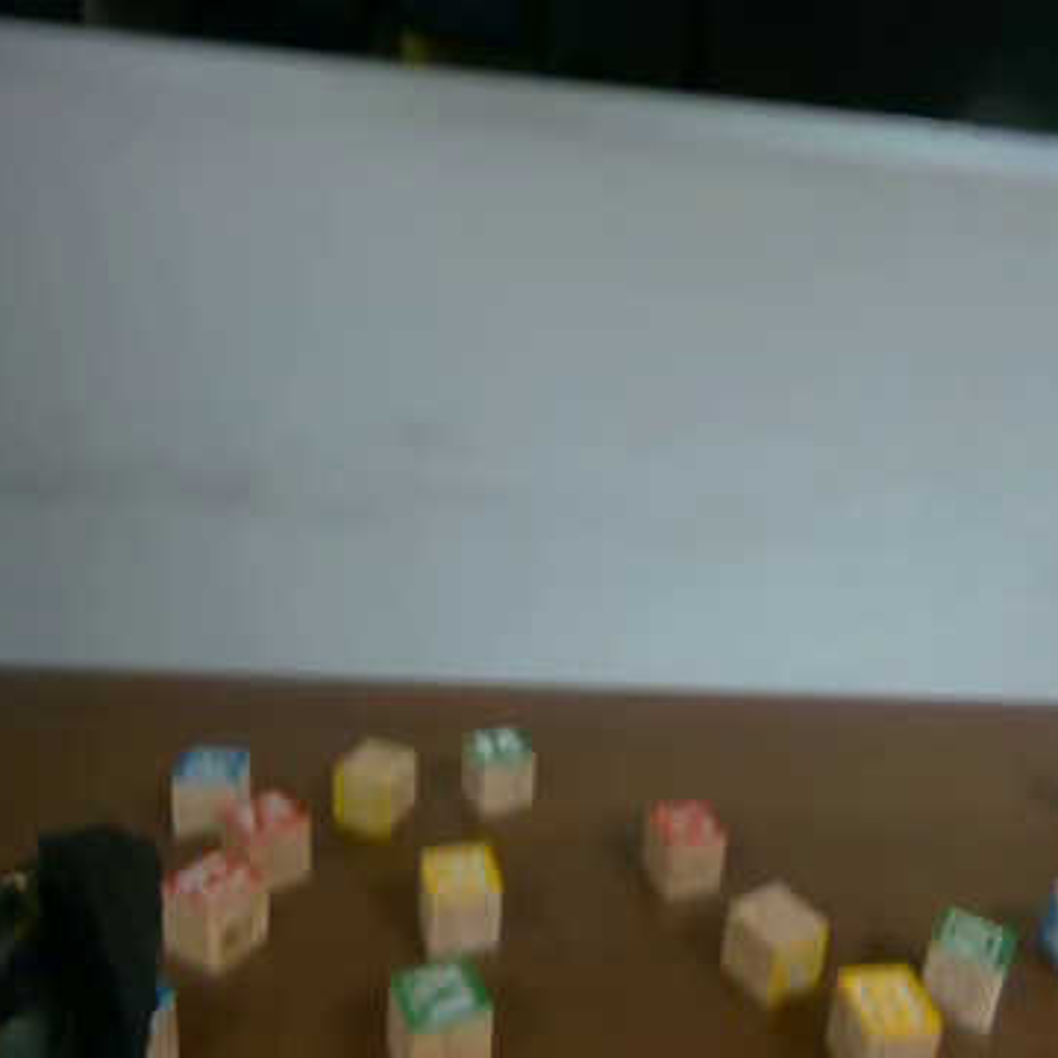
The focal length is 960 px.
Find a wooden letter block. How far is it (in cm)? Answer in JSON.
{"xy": [439, 997], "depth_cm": 34.8}
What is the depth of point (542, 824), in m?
0.52
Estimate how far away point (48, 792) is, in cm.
49.8
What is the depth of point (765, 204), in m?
0.60
